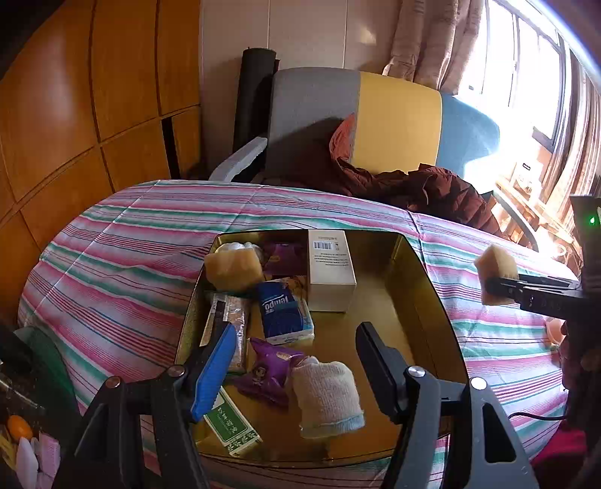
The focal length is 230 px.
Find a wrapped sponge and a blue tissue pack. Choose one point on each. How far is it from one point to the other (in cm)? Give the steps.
Wrapped sponge: at (233, 265), depth ≈ 26.0 cm
Blue tissue pack: at (284, 312), depth ≈ 24.6 cm
Difference across the image ≈ 7.8 cm
Depth difference = 26.0 − 24.6 = 1.4 cm
Distance = √(difference across the image² + depth difference²) = √(7.8² + 1.4²) = 7.9 cm
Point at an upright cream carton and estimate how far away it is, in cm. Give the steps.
Position in the image: (331, 269)
Opposite edges: (308, 270), (353, 271)
Apparent span = √((353 − 308)² + (271 − 270)²) = 45 px
Real span ≈ 5.2 cm
Depth = focal length × real span ÷ apparent span = 230 × 5.2 ÷ 45 = 26.6 cm
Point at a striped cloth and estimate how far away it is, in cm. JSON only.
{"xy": [124, 241], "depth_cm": 38.0}
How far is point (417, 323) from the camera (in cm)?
26.3
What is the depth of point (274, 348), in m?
0.215
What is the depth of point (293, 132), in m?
0.886
